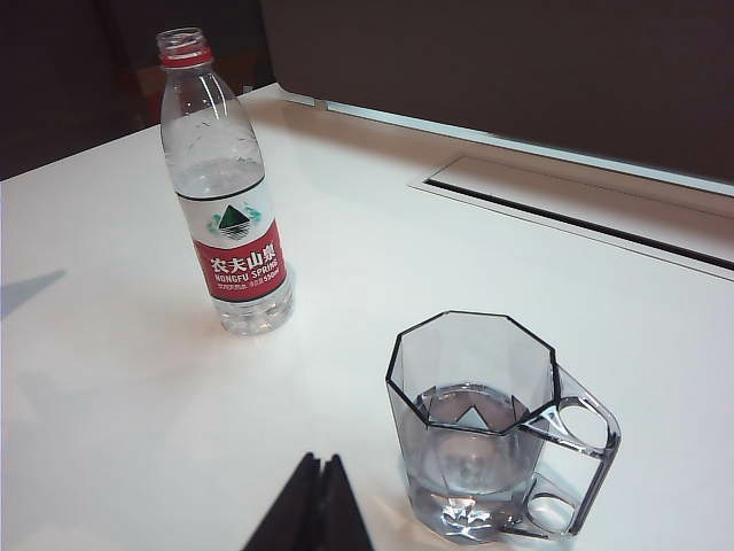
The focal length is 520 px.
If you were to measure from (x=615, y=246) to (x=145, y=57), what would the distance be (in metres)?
2.56

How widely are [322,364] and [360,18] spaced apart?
0.54 m

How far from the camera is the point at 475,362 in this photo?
0.29 meters

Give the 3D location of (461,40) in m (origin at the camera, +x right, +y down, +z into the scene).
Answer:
(0.109, -0.289, 0.651)

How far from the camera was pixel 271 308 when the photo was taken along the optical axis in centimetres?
42.3

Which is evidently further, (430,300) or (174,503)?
(430,300)

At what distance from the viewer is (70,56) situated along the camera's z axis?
2.21m

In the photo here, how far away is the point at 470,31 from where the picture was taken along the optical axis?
2.086 feet

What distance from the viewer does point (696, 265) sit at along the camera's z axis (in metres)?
0.47

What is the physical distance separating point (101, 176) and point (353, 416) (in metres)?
0.57

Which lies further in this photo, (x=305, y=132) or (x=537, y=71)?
(x=305, y=132)

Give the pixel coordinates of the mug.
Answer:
(487, 431)

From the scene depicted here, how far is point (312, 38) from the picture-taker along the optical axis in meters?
0.81

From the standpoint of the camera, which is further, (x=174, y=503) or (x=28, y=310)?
(x=28, y=310)

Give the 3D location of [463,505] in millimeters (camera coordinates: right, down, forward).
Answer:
(45, 115, 259)

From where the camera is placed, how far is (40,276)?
1.726ft

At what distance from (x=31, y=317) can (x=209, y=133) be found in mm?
275

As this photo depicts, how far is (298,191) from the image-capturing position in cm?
64.7
